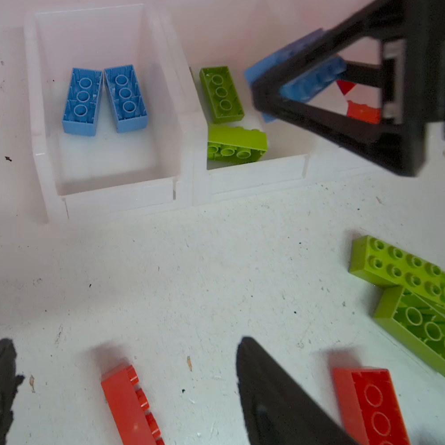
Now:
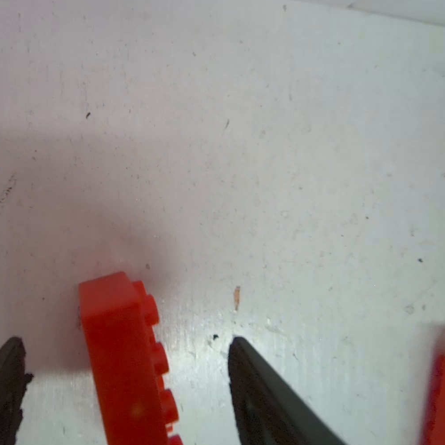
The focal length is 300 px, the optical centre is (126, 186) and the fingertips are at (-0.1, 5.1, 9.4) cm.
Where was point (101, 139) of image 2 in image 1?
[98, 295]
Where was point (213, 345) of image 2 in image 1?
[182, 396]
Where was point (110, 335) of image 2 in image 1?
[115, 390]
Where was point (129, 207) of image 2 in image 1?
[119, 326]
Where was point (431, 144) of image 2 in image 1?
[275, 244]
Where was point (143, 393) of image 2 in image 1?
[137, 418]
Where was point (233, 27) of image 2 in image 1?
[149, 222]
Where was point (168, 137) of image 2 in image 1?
[130, 284]
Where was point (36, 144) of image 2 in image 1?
[69, 307]
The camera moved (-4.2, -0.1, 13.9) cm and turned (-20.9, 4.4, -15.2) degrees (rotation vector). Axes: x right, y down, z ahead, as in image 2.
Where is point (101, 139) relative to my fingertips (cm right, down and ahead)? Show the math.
Match in image 1: (98, 295)
Lens distortion: small, but non-square pixels can throw off triangulation
Depth by eye ≈ 12.2 cm
Right of the camera = (x − centre x) × depth / focal length = (101 − 126) × 12.2 / 300 = -1.0 cm
Down from the camera = (y − centre y) × depth / focal length = (139 − 186) × 12.2 / 300 = -1.9 cm
Offset = (right, down, depth) − fingertips = (-1.0, -1.9, 12.2) − (-0.1, 5.1, 9.4) = (-0.9, -7.0, 2.8) cm
Is that point where the fingertips would close? no
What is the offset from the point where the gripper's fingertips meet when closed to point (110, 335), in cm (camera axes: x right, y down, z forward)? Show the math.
Match in image 1: (115, 390)
Lens distortion: small, but non-square pixels can throw off triangulation
Depth by eye ≈ 9.2 cm
Right of the camera ≈ -0.5 cm
Down from the camera ≈ 4.3 cm
Offset = (right, down, depth) − fingertips = (-0.5, 4.3, 9.2) − (-0.1, 5.1, 9.4) = (-0.4, -0.8, -0.2) cm
Is that point where the fingertips would close? yes
